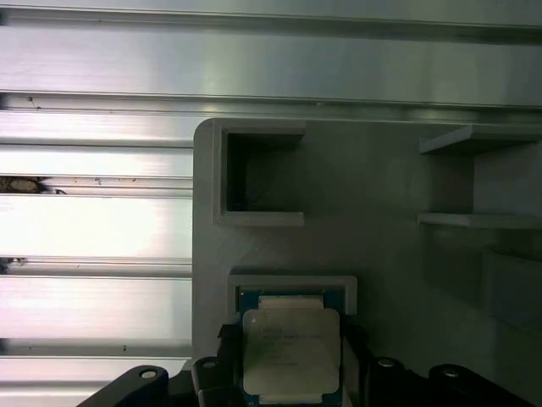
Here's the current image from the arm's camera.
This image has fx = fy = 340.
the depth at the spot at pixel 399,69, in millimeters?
About 164mm
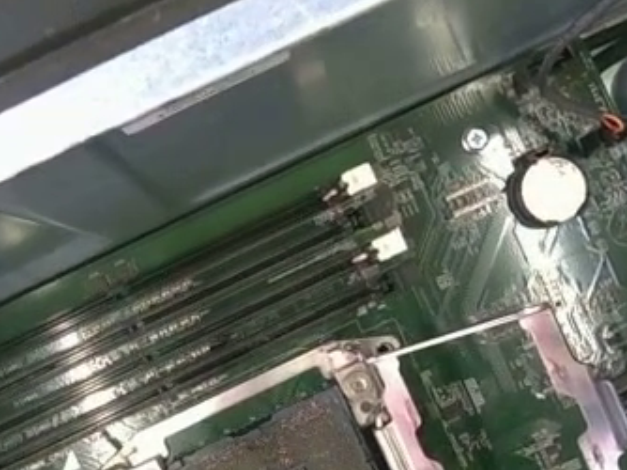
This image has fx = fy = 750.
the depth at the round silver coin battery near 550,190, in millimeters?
About 231mm
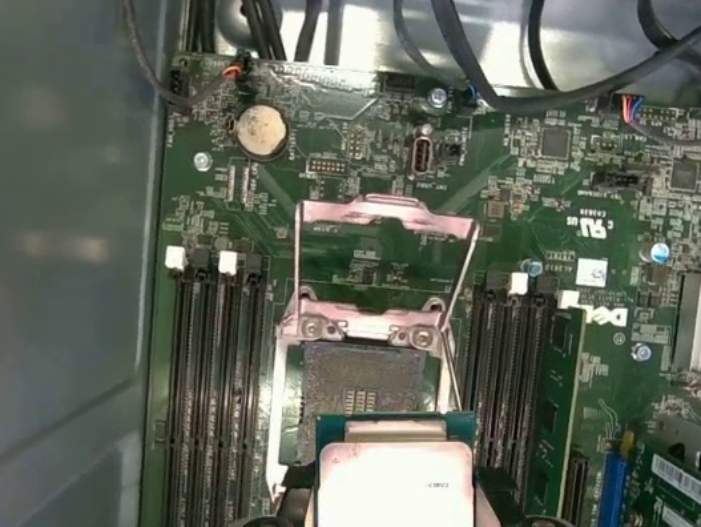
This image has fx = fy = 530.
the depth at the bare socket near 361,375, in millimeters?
About 223mm
